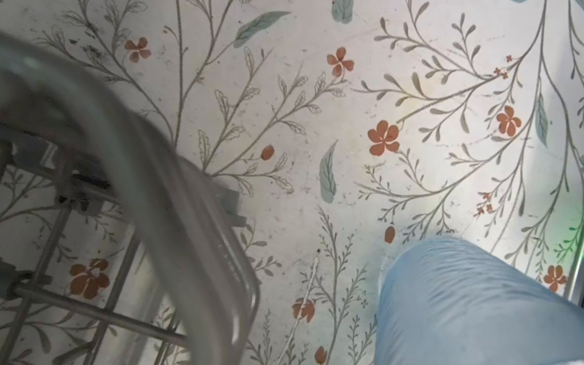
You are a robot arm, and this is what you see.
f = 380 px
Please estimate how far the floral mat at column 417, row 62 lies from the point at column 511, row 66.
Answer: About 59 mm
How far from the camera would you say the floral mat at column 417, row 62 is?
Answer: About 219 mm
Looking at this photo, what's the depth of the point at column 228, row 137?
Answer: About 216 mm
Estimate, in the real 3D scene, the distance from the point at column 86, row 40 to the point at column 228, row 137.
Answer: About 80 mm
